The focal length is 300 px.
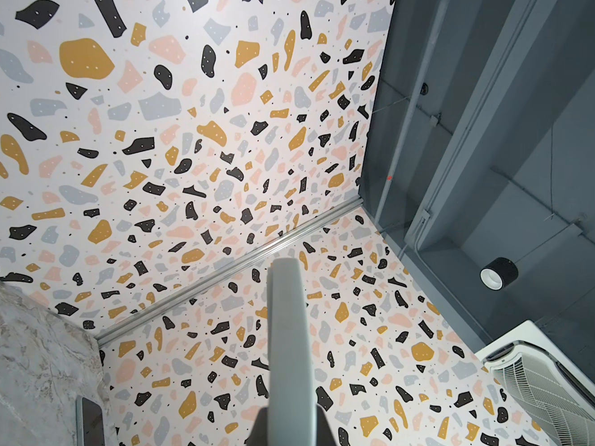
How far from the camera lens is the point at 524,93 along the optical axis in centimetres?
227.2

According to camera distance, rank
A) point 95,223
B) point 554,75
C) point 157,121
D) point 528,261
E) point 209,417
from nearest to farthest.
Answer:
point 157,121 < point 95,223 < point 209,417 < point 554,75 < point 528,261

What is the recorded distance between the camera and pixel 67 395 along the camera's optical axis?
1.840 ft

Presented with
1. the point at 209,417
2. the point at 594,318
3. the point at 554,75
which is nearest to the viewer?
the point at 209,417

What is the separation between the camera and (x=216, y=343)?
857 mm

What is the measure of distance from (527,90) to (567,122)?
0.34m

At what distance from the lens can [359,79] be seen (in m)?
0.79

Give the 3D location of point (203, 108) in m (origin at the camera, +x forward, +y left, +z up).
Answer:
(0.604, 0.184, 0.203)

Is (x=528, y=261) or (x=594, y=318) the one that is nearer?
(x=594, y=318)

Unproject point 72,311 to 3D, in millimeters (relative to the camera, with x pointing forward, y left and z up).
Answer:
(725, 570, -211)

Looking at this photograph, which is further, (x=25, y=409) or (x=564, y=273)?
(x=564, y=273)

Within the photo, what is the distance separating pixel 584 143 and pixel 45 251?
9.740 feet

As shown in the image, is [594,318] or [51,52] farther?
[594,318]

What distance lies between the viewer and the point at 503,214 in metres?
2.86

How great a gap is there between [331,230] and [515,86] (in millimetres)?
1907

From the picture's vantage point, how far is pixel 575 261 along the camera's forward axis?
242.5cm

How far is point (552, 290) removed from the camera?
2636 millimetres

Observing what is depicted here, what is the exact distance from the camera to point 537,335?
2045mm

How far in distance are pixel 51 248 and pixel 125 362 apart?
15.39 inches

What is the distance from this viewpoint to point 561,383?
1994 millimetres

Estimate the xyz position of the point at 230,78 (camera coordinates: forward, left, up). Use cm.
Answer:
(59.8, 12.9, 25.1)

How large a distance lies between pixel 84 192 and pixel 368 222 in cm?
85.4

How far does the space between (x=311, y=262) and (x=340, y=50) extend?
1.873 ft
